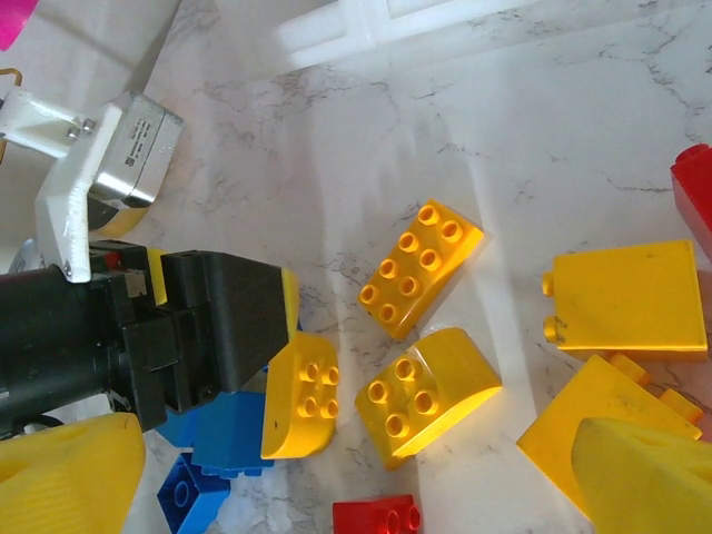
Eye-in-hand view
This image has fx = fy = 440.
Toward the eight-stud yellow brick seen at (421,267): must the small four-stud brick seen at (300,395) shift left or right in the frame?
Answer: right
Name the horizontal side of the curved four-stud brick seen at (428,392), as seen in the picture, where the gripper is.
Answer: left
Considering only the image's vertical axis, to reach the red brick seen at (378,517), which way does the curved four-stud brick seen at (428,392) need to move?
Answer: down
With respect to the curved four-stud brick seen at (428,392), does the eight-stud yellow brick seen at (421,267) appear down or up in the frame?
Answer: up
